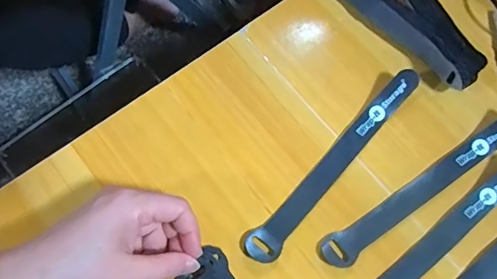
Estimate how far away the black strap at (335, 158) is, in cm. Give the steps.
Opposite edges: (419, 78), (249, 258)
Actual span ≈ 19.9 cm
Span in the image = √((419 − 249)² + (258 − 78)²) = 248 px
Focal length ≈ 440 px
Distance from the camera = focal length × actual span / span in the image = 440 × 19.9 / 248 = 35.3 cm
